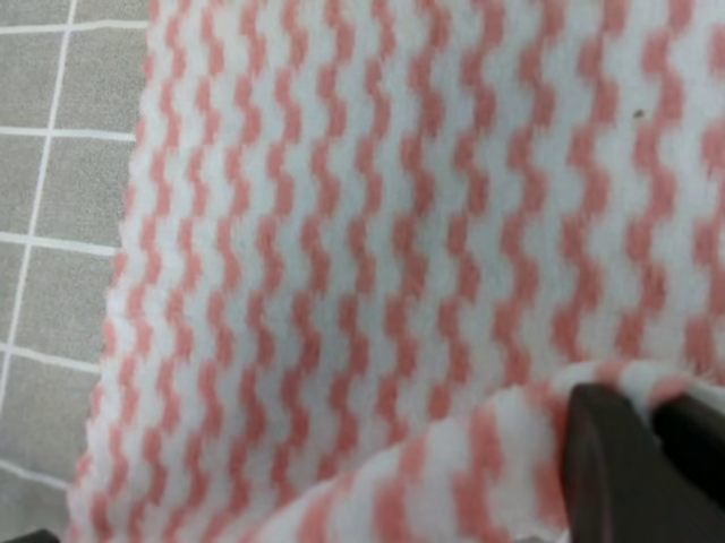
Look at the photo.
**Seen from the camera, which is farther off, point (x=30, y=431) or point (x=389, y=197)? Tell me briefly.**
That would be point (x=30, y=431).

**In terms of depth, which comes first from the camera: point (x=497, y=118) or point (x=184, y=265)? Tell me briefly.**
Point (x=497, y=118).

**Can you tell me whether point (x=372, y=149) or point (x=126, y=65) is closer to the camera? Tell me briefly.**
Closer: point (x=372, y=149)

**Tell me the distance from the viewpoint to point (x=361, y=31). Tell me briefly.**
Roughly 199 mm from the viewpoint.

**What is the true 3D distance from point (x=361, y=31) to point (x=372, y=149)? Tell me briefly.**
Straight line: 36 mm.

